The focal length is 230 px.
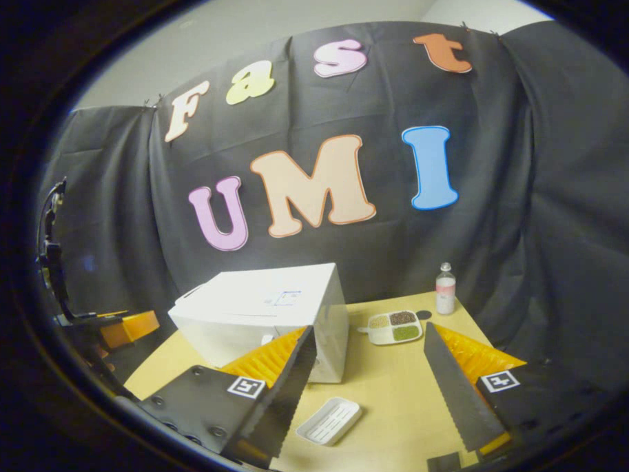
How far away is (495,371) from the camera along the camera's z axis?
57 mm

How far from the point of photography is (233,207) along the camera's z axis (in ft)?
2.537

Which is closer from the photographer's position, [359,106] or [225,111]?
[359,106]

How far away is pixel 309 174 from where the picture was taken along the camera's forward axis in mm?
678

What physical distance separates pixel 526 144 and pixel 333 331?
0.964m

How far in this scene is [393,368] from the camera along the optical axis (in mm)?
430

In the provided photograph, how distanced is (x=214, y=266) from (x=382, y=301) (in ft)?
2.285

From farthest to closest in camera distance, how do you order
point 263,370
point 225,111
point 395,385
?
point 225,111 → point 395,385 → point 263,370

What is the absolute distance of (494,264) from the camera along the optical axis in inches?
25.20

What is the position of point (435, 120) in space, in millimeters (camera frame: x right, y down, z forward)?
(369, -440, 552)

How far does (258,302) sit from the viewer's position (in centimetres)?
47.4

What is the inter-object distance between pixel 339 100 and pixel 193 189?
66.2 cm

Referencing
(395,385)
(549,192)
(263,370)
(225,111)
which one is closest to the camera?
(263,370)

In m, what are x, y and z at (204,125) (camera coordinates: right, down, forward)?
(-0.492, -0.501, 0.723)

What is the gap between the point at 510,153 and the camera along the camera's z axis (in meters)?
0.500

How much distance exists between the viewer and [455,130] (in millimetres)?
545

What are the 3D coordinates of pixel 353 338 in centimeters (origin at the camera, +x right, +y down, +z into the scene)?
(10.2, 35.3, 60.0)

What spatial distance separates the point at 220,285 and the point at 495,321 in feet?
3.585

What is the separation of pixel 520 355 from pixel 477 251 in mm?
685

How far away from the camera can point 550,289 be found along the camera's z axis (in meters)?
0.436

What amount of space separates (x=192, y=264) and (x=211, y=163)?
1.621 feet

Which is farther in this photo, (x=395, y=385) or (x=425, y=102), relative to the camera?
(x=425, y=102)
